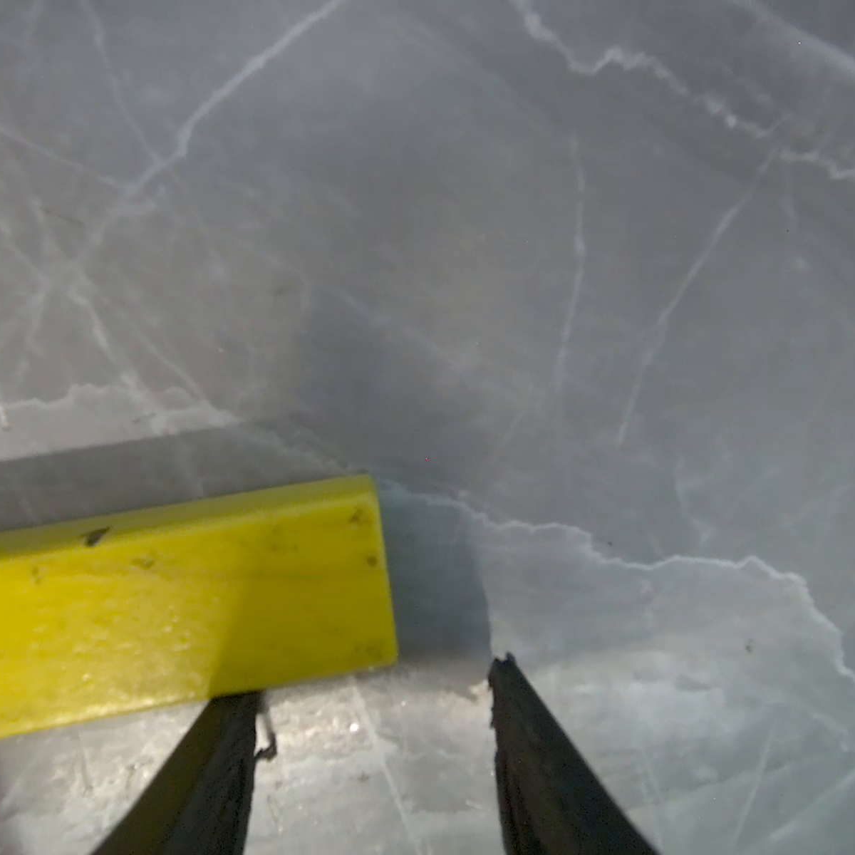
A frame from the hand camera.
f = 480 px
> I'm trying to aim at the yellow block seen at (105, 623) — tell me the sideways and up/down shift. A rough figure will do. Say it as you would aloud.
Four centimetres to the left / two centimetres up
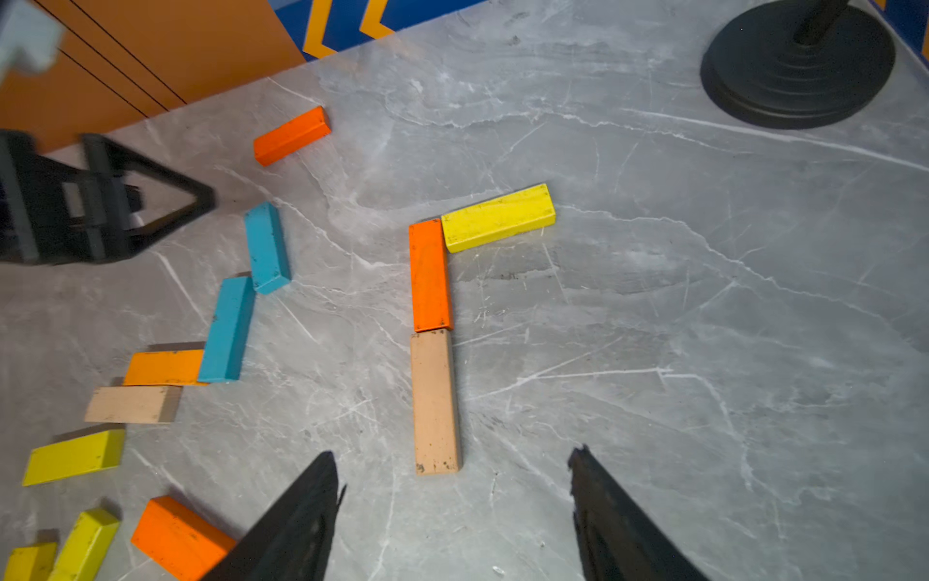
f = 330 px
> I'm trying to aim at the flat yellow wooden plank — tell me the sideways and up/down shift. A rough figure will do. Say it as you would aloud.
Three centimetres to the right / one centimetre up
